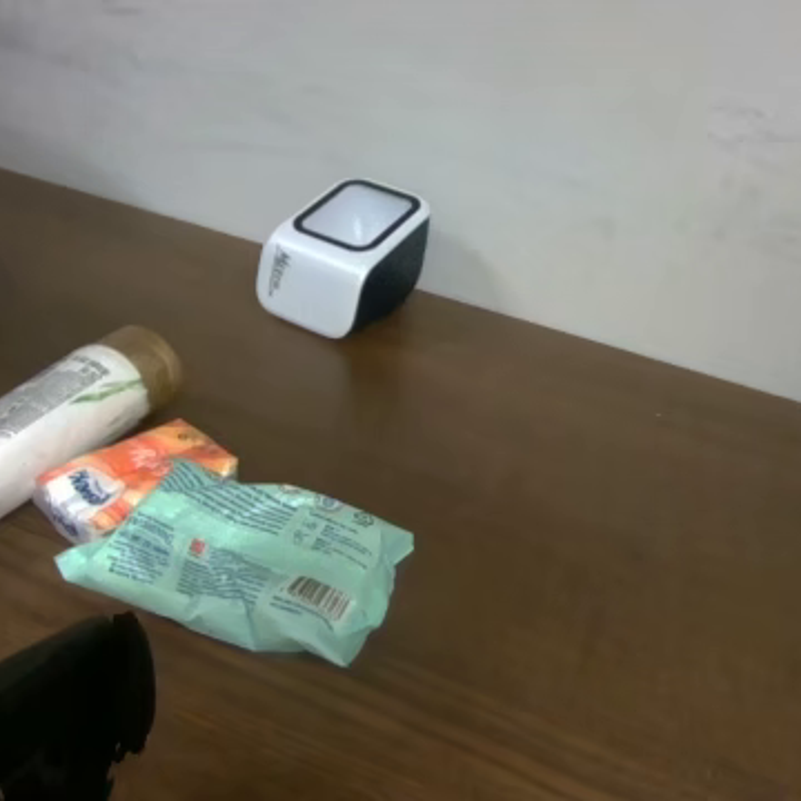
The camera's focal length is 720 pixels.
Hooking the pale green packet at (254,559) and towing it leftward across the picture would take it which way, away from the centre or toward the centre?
away from the centre

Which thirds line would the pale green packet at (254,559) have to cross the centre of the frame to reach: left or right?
right

